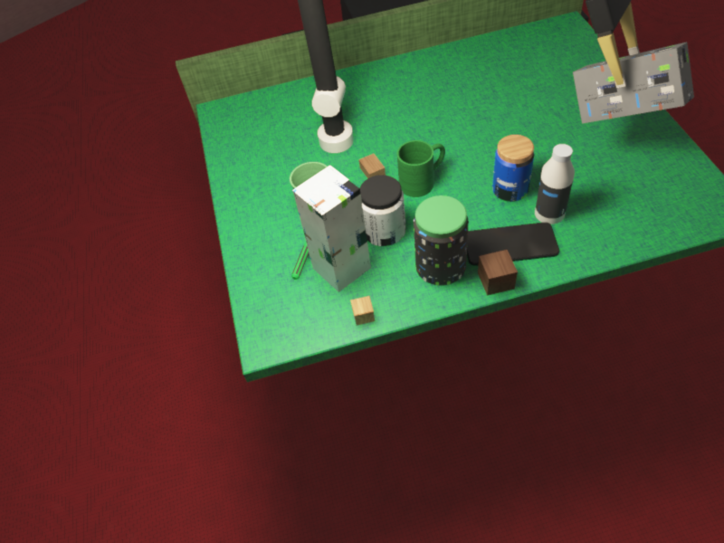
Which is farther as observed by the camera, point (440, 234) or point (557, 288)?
point (557, 288)

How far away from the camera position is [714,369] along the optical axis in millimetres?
1958

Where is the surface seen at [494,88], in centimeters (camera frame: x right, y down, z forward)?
(28.9, -39.9, 140.0)

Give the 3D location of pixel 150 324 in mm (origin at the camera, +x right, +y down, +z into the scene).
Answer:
(-742, 186, 2256)

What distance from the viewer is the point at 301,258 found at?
1147mm

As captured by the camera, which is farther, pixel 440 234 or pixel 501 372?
pixel 501 372

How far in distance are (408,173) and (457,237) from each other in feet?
0.748

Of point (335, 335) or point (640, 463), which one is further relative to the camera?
point (640, 463)

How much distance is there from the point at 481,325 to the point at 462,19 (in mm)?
1012

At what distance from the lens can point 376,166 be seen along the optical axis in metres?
1.258

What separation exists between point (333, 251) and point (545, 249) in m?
0.375

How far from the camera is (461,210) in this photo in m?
1.013

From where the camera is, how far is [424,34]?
4.864 feet

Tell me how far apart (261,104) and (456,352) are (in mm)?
1044

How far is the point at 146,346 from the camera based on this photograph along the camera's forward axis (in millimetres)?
2204

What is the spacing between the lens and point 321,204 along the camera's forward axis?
0.964 m

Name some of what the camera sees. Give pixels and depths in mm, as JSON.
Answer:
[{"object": "bottle", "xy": [555, 185], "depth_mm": 1083}, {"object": "block", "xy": [371, 166], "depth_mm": 1260}, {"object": "phone", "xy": [513, 242], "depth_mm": 1132}]

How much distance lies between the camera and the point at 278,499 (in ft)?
6.058
